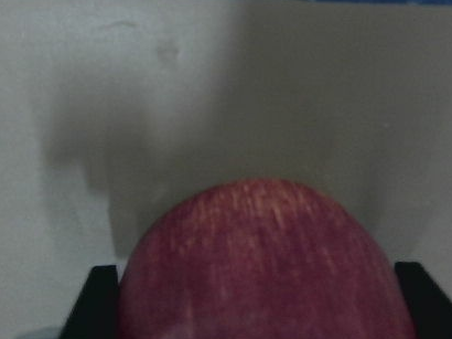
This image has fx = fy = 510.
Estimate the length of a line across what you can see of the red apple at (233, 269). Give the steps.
Real size ≈ 7.6 cm
Opposite edges: (126, 269), (391, 269)
Size in pixels = 391 - 126 = 265 px
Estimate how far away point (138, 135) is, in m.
0.150
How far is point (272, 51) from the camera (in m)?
0.142
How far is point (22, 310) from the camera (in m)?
0.171
